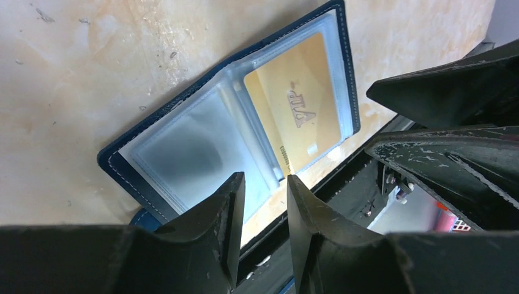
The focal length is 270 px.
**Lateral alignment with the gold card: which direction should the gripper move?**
right

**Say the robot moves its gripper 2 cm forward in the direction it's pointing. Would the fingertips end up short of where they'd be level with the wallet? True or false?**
True

